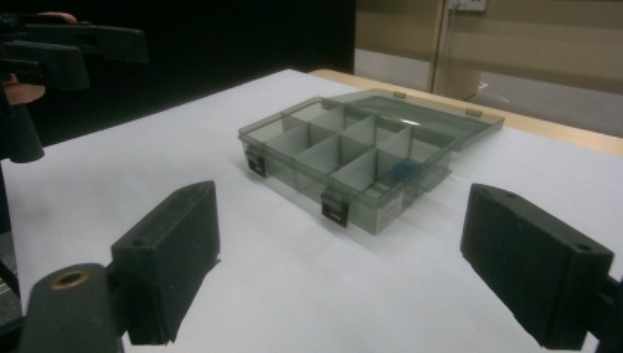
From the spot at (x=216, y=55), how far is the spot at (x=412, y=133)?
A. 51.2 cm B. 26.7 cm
A
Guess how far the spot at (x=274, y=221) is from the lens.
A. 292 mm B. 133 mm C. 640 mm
A
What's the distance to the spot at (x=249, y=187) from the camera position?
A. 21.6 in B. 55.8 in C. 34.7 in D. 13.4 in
D
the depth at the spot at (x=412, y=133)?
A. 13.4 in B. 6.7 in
A
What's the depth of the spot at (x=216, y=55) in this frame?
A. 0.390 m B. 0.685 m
B
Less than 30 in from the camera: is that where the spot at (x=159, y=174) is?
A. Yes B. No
A
